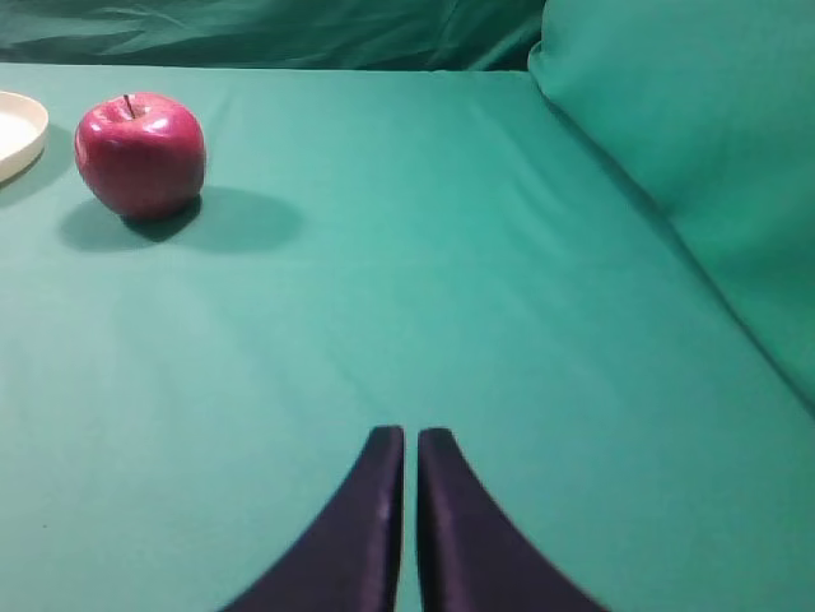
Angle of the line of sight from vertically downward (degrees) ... 50
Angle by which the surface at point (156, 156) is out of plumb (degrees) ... 11
